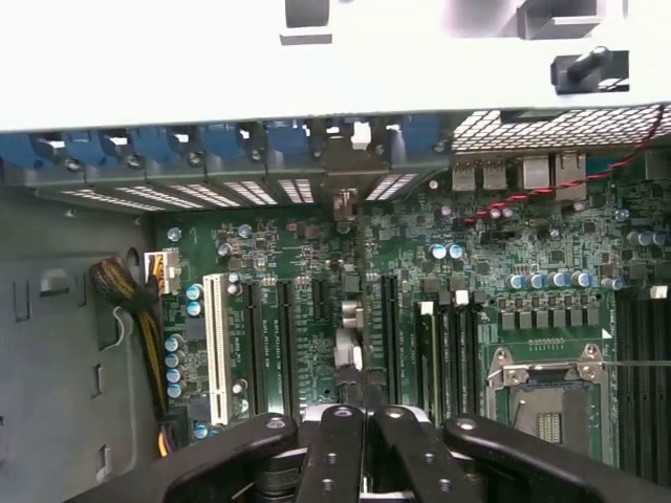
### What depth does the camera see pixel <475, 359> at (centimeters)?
about 24.6 cm

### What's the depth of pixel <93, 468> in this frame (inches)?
about 7.2 in

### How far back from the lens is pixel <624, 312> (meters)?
about 0.249 m

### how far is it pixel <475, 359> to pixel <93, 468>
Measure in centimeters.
about 20.5 cm

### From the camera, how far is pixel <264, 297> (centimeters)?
about 24.5 cm

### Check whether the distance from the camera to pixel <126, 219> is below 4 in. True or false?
false

